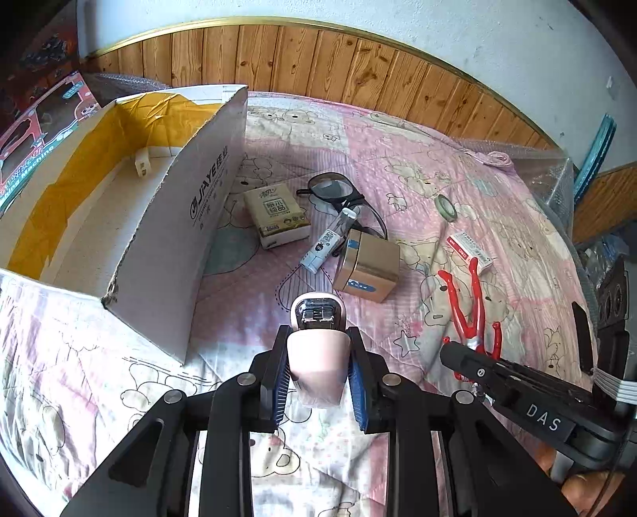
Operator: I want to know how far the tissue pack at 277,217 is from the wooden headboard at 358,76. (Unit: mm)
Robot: 489
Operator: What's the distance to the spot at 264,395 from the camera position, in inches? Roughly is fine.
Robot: 3
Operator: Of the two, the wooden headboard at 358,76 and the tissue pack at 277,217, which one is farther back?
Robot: wooden headboard
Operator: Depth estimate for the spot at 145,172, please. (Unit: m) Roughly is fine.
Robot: 0.28
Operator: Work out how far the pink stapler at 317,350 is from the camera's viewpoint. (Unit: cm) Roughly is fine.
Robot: 9
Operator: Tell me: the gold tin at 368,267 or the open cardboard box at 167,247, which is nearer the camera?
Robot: open cardboard box
